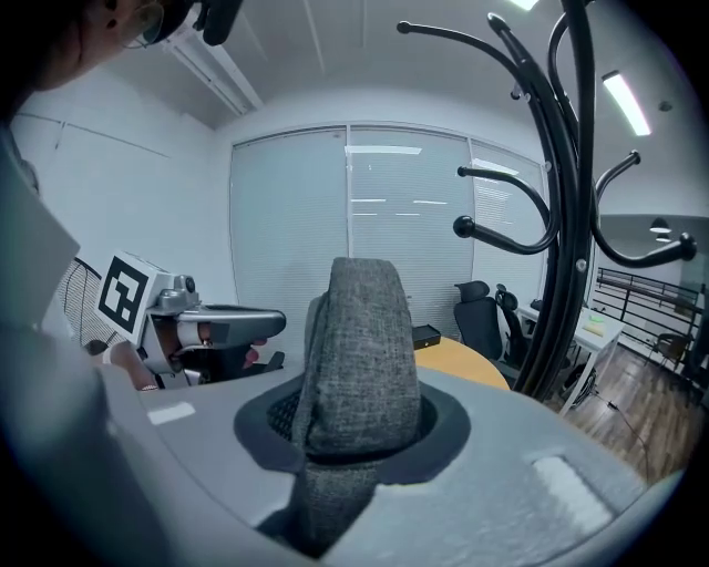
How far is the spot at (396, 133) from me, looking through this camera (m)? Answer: 1.098 m or so.
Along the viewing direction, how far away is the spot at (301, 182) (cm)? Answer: I'd say 118.7 cm.
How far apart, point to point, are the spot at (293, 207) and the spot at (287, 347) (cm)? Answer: It comes to 123.3 cm.
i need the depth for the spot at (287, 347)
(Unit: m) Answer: About 1.437 m.
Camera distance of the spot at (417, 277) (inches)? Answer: That's 51.6 in.
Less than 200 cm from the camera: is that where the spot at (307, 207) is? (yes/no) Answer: yes
